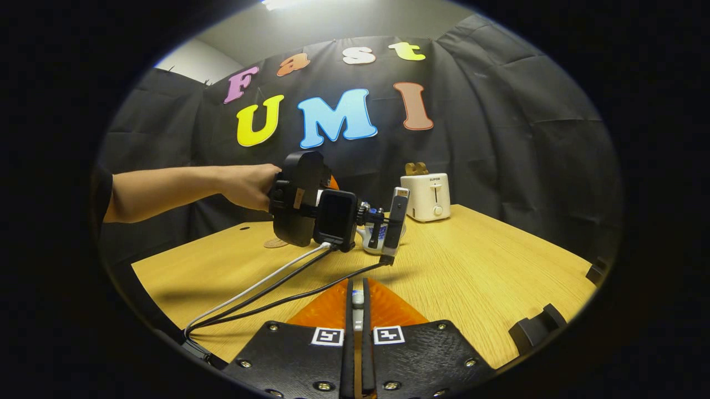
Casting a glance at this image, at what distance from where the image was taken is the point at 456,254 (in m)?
0.290

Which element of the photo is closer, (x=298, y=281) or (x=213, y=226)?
(x=298, y=281)

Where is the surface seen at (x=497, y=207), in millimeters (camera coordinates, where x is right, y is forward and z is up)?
(618, 594, -18)

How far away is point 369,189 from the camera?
2.455 feet

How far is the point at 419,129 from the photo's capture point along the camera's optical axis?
698mm

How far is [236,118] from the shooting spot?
2.367 feet

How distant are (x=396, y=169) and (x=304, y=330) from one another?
73.3cm

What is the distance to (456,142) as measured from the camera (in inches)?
26.68

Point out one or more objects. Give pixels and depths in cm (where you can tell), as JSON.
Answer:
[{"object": "brown coaster", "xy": [275, 243], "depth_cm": 48.6}, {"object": "cream toaster", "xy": [426, 197], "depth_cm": 50.2}, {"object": "teapot lid", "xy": [358, 299]}]

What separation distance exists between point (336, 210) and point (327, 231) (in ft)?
0.097

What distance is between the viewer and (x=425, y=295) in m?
0.197

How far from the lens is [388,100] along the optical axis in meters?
0.685

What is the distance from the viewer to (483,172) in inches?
24.57

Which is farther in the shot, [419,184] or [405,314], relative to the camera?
[419,184]

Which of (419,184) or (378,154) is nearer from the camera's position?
(419,184)

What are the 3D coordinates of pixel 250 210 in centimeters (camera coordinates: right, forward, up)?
(-55.7, 83.0, -3.8)

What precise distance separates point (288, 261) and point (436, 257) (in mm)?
309

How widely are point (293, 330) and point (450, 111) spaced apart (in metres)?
0.976
